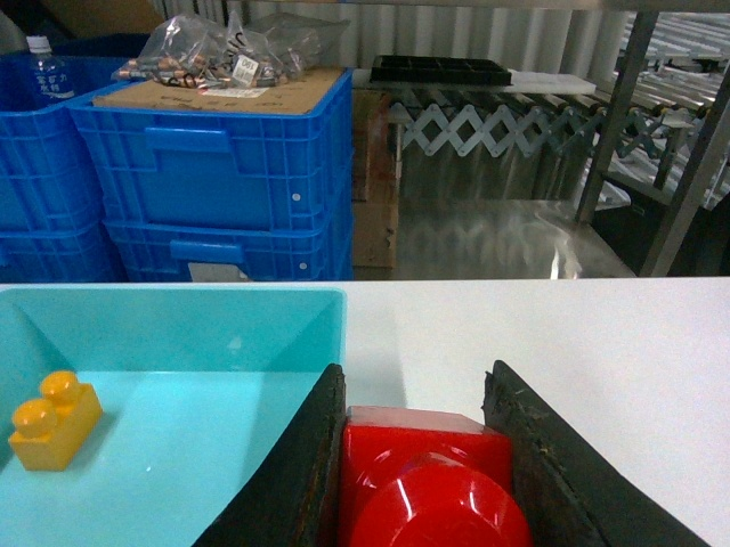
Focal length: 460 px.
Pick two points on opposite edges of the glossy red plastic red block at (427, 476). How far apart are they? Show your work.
Physical size ≈ 3.1 cm
Opposite edges: (341, 476), (510, 476)
Apparent size = 510 - 341 = 169 px
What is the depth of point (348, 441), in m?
0.08
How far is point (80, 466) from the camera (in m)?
0.37
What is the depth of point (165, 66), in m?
0.73
